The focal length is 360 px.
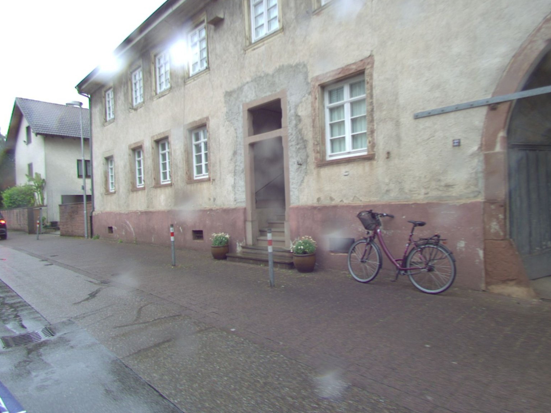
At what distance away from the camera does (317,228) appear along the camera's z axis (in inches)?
275

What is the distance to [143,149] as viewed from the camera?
12.6 meters

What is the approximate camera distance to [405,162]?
5.78 meters

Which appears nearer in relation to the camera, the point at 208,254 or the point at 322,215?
the point at 322,215

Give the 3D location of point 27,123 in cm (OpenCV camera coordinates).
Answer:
(-1885, -610, 2706)

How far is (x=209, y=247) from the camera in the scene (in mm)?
9759

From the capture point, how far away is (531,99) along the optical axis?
17.0ft

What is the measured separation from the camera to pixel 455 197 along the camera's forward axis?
5255 mm

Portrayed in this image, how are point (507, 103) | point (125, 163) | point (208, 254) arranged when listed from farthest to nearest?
point (125, 163) → point (208, 254) → point (507, 103)

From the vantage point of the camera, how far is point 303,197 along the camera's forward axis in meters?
7.29

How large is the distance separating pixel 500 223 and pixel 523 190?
748 millimetres

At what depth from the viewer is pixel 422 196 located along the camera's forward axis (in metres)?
5.59

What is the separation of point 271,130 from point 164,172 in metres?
4.64

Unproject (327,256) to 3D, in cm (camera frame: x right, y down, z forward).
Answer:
(99, 93, 685)

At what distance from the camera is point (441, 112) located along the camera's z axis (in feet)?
17.5

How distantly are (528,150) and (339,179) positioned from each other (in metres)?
2.90

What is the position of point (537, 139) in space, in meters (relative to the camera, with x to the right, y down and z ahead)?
(3.83, -0.95, 5.26)

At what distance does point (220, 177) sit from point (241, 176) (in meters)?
0.82

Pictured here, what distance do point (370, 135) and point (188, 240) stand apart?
6.36 metres

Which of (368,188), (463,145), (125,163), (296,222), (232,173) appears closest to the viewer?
(463,145)

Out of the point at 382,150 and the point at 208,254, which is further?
the point at 208,254

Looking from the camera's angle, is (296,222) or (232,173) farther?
(232,173)

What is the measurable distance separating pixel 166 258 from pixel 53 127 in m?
21.4
